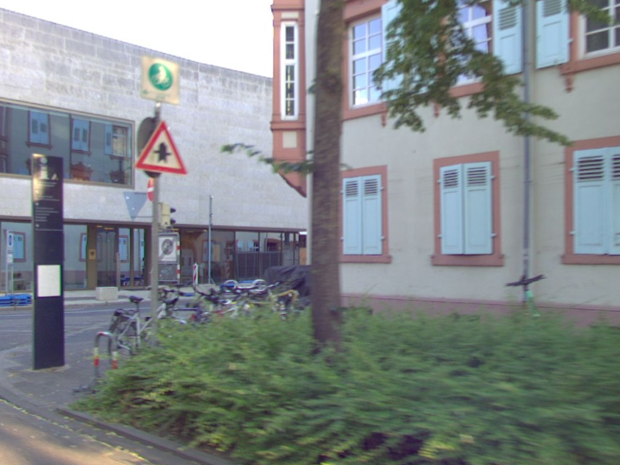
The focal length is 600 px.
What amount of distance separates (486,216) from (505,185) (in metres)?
0.61

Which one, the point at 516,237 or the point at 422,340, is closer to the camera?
the point at 422,340

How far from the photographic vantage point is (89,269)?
142ft

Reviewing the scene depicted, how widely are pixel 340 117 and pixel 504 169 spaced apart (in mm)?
5873

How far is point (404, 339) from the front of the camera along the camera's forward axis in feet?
20.7

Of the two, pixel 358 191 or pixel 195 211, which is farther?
pixel 195 211

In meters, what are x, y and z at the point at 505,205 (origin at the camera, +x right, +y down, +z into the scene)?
(3.42, -0.45, 10.33)

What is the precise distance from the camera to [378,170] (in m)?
12.4

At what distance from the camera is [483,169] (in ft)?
34.9

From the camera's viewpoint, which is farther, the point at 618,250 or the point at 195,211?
the point at 195,211

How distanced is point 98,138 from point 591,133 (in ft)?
115

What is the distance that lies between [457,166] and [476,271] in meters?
1.88

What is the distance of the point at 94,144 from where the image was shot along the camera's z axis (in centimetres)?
3904

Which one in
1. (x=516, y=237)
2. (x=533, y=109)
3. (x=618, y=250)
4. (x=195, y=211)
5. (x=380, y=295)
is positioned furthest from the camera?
(x=195, y=211)

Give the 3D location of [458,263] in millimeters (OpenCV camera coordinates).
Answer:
(2754, 555, 10968)

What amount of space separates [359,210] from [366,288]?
62.2 inches

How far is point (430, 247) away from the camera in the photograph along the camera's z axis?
1142 cm

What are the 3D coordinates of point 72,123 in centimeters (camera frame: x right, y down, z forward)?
(-1439, -645, 3779)

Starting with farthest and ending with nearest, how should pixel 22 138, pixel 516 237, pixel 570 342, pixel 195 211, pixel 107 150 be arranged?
1. pixel 107 150
2. pixel 22 138
3. pixel 195 211
4. pixel 516 237
5. pixel 570 342

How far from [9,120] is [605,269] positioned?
3430 centimetres

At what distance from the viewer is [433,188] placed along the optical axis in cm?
1139

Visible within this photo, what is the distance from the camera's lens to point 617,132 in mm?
9083

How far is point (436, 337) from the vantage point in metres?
5.54
